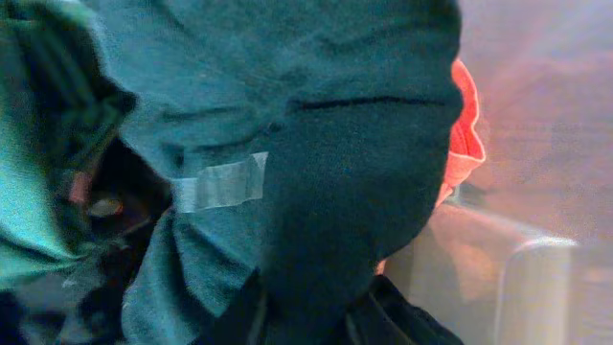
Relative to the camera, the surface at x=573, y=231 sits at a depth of 16 cm.
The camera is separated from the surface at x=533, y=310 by 16 cm.
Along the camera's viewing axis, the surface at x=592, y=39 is 17 cm out.
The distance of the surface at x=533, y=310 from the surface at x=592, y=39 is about 15 cm.
